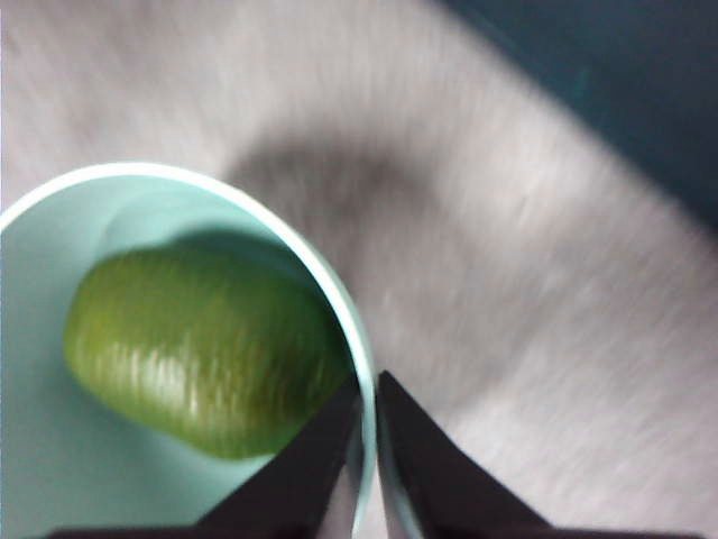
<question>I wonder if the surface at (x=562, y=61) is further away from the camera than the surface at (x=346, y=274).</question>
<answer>no</answer>
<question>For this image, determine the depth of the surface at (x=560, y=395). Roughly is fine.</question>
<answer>Relative to the camera, the surface at (x=560, y=395) sits at a depth of 0.17 meters.</answer>
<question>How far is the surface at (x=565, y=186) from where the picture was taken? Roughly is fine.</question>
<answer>In camera coordinates, the surface at (x=565, y=186) has a depth of 0.16 meters.</answer>
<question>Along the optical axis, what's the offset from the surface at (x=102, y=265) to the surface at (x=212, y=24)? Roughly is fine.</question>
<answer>From the viewpoint, the surface at (x=212, y=24) is farther than the surface at (x=102, y=265) by approximately 0.03 meters.</answer>
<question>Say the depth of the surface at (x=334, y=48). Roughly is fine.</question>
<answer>The range from the camera to the surface at (x=334, y=48) is 0.17 meters.</answer>
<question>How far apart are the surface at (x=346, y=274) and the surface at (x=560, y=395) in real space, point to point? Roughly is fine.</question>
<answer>The 3D distance between the surface at (x=346, y=274) and the surface at (x=560, y=395) comes to 0.08 meters.</answer>
